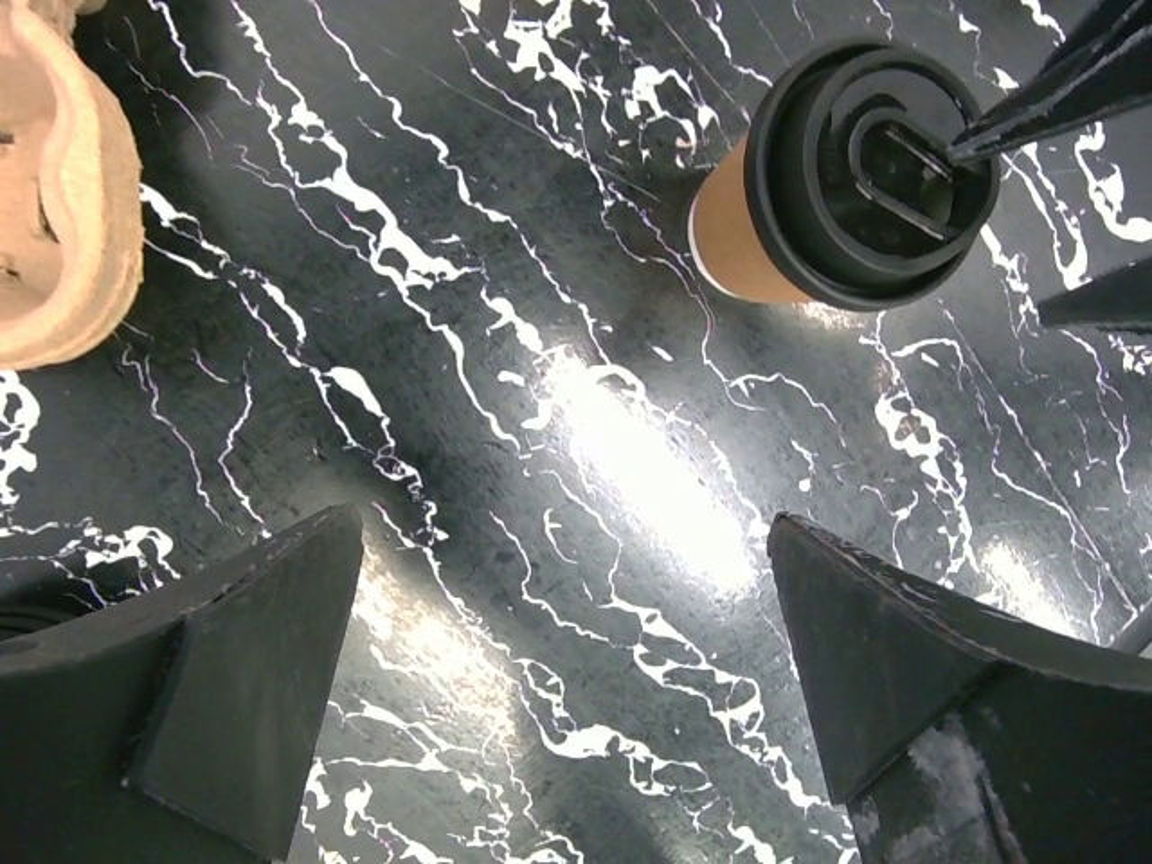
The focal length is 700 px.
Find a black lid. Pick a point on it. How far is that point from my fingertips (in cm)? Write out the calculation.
Where the fingertips would meet: at (569, 530), depth: about 14.9 cm
Black lid: at (866, 215), depth: about 22.1 cm
Forward = object depth - fingertip depth = 22.1 - 14.9 = 7.2 cm
Right of the fingertips: about 9.3 cm
Down from the fingertips: about -9.0 cm
Straight-line distance = sqrt(forward^2 + right^2 + down^2) = sqrt(7.2^2 + 9.3^2 + (-9.0)^2) = 14.8 cm
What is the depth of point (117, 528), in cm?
27.2
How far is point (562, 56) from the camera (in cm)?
29.8
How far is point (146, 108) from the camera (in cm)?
26.5
